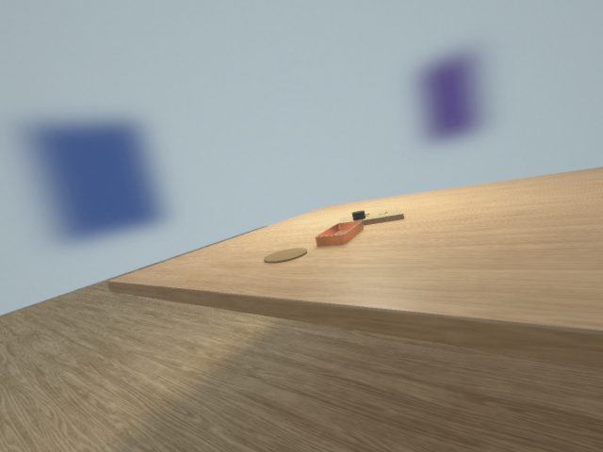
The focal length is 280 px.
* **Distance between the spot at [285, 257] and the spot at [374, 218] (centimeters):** 31 cm
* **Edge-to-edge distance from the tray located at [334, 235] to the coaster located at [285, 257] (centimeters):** 3 cm
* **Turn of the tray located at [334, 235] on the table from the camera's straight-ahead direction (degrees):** 30 degrees
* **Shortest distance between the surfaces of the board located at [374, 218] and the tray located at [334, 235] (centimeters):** 3 cm
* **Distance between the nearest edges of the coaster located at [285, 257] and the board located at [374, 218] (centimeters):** 19 cm
